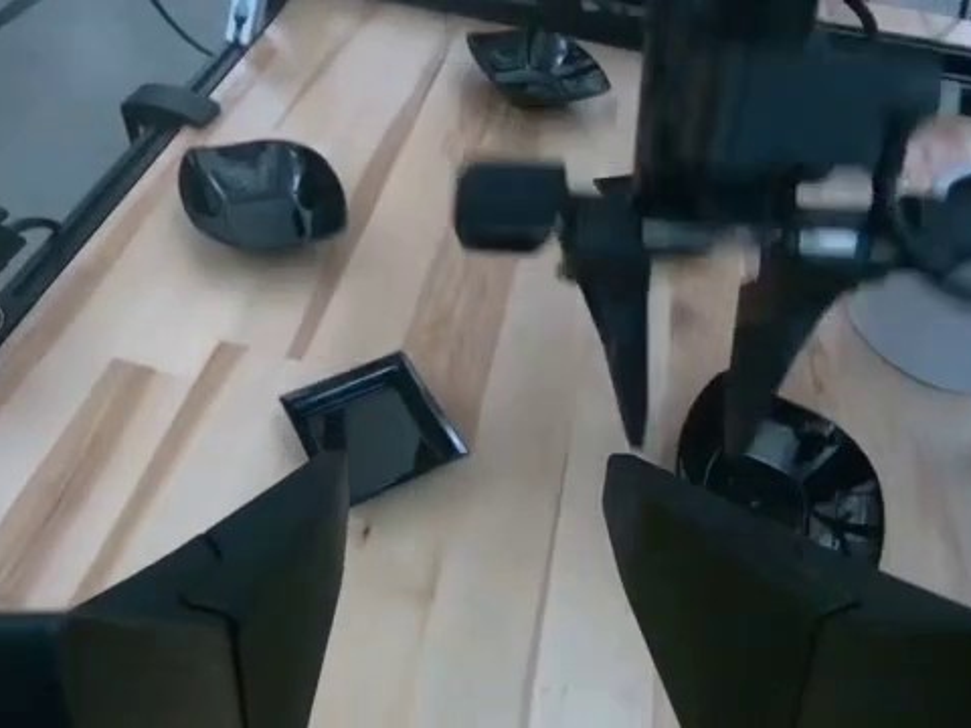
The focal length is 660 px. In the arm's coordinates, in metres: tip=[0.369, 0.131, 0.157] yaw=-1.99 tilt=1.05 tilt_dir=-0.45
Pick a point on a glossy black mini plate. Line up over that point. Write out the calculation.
Glossy black mini plate: pixel (367, 413)
Going straight down, the gripper lands at: (418, 713)
Error right in the image ≈ -0.024 m
Error up in the image ≈ 0.120 m
Image right, in the arm's axes = (cos(yaw), sin(yaw)) = (cos(-1.99), sin(-1.99)) = (-0.407, -0.913)
Image up, in the arm's axes = (-sin(yaw), cos(yaw)) = (0.913, -0.407)
Move = error right · image right + error up · image up = -0.024 · (-0.407, -0.913) + 0.120 · (0.913, -0.407) = (0.119, -0.027) m
Target = tip + move = (0.369, 0.131) + (0.119, -0.027) = (0.488, 0.104) m
Distance to move = √(0.119² + (-0.027)²) = 0.122 m
Lined up to begin with (within 0.02 m)? 0.122 ≥ 0.02, so no
